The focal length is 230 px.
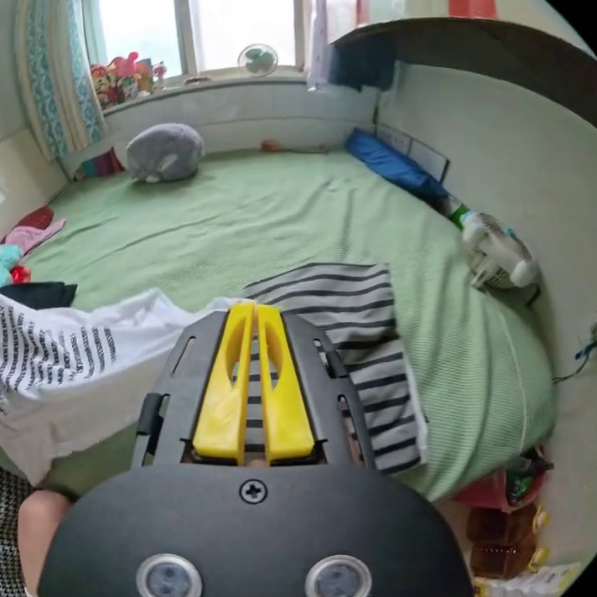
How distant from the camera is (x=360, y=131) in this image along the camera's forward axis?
4.184 ft

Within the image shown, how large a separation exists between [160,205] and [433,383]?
1.093m

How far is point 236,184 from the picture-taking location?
93.3 cm

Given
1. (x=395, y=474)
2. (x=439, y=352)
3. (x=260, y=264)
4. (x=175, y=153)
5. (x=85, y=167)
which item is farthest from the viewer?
(x=85, y=167)

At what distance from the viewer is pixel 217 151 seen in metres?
1.293

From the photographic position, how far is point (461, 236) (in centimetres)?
76.1

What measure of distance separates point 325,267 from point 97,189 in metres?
1.524

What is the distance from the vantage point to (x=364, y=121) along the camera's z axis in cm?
132.5

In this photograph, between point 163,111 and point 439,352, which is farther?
point 163,111

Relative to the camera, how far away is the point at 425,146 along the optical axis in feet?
3.235

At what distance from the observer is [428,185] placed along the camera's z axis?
90.7cm

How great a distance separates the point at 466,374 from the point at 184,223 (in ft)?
2.975

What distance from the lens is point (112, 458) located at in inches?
10.28

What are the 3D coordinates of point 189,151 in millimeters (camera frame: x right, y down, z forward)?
(-502, -726, 927)

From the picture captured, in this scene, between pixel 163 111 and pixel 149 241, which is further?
pixel 163 111

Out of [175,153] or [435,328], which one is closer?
[435,328]

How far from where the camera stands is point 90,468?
23.9 cm

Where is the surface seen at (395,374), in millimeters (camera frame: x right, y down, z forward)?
(160, 119, 354)

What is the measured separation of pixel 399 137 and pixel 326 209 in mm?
906

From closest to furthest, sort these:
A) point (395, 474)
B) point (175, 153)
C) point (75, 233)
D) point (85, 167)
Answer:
point (395, 474) → point (75, 233) → point (175, 153) → point (85, 167)

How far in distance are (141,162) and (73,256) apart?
61.6cm

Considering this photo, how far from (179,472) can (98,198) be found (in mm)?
1509

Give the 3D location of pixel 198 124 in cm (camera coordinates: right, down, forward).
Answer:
(-57.7, -110.0, 114.1)
